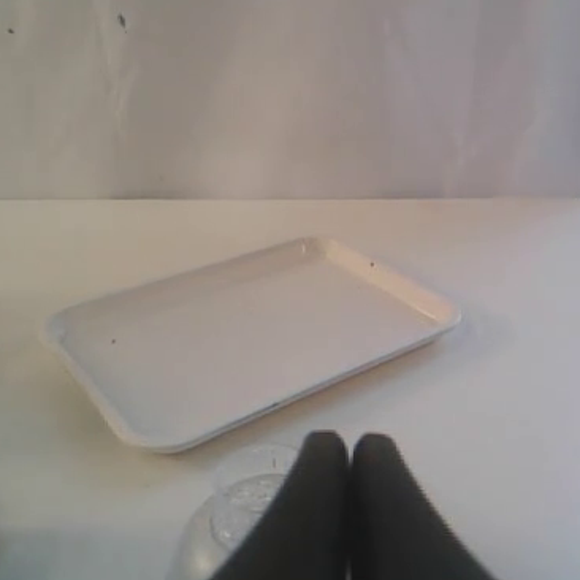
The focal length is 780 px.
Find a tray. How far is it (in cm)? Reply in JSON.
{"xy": [184, 357], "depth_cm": 49.9}
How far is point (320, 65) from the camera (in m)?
0.679
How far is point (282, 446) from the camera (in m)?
0.419
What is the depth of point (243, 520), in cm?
30.7
